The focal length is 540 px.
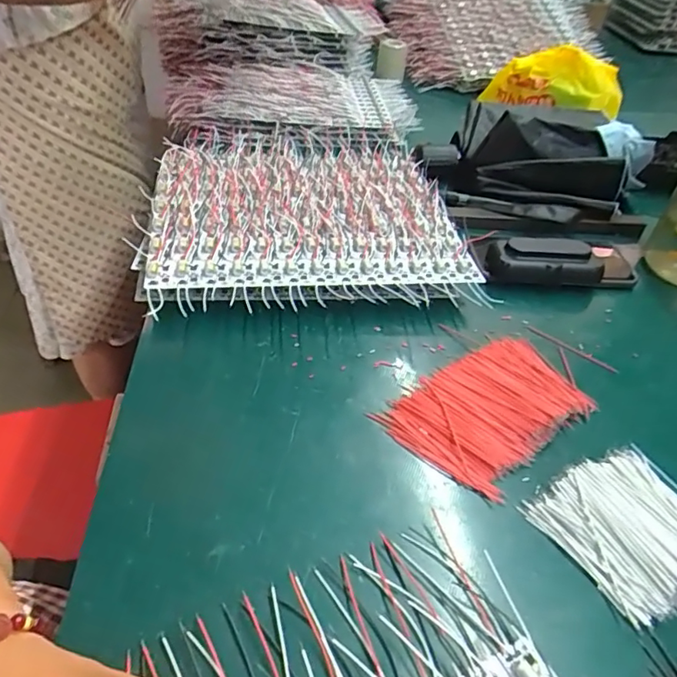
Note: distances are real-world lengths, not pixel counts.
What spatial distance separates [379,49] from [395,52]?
29 mm

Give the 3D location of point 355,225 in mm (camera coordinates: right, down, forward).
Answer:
(17, -108, 516)

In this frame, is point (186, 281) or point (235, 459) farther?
point (186, 281)

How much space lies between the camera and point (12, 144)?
671 mm

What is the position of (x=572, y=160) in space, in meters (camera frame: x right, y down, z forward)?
(0.258, -0.196, 0.592)

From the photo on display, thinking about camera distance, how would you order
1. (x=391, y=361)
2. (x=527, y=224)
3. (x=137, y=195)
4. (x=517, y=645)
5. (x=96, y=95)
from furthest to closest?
(x=137, y=195), (x=96, y=95), (x=527, y=224), (x=391, y=361), (x=517, y=645)

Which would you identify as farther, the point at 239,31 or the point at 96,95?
the point at 239,31

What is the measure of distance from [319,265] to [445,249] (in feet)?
0.407

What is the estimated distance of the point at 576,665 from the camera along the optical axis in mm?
277

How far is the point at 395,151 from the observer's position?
651 millimetres

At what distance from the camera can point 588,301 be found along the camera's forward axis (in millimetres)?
526

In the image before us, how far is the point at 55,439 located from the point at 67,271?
246 mm

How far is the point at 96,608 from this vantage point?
0.269 meters

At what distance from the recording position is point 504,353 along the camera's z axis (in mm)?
430

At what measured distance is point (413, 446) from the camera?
36.9cm

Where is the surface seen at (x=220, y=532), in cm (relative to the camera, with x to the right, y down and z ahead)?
(-6.8, 11.2, 30.9)

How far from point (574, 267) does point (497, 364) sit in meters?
0.156

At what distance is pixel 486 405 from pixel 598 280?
0.216 meters

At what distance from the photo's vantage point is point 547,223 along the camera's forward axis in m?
0.579

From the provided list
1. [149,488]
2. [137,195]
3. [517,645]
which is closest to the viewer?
[517,645]

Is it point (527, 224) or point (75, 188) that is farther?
point (75, 188)

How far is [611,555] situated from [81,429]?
716mm

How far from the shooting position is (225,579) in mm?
289
